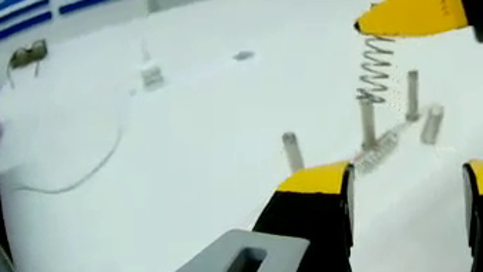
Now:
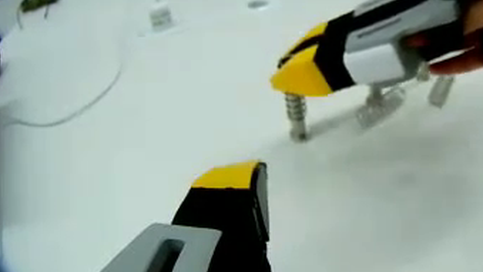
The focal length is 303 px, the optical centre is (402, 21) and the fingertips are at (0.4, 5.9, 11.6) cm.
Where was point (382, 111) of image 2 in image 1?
[378, 155]
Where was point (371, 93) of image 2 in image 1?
[365, 139]
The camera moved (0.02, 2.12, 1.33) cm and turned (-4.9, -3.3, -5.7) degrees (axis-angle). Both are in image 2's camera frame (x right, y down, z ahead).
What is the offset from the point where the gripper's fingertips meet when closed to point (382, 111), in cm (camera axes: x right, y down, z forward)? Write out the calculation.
In image 1: (378, 155)
Lens distortion: too large to triangulate
Depth by eye ≈ 26.0 cm
Right of the camera ≈ -1.8 cm
Down from the camera ≈ 8.0 cm
Offset = (right, down, depth) - fingertips = (-1.8, 8.0, 26.0) - (0.4, 5.9, 11.6) = (-2.2, 2.1, 14.4) cm
Would the fingertips close on that exact spot? no
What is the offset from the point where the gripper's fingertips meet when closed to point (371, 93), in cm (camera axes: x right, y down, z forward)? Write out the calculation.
In image 1: (365, 139)
Lens distortion: too large to triangulate
Depth by eye ≈ 26.7 cm
Right of the camera ≈ -2.9 cm
Down from the camera ≈ 6.5 cm
Offset = (right, down, depth) - fingertips = (-2.9, 6.5, 26.7) - (0.4, 5.9, 11.6) = (-3.3, 0.6, 15.1) cm
Would the fingertips close on that exact spot? no
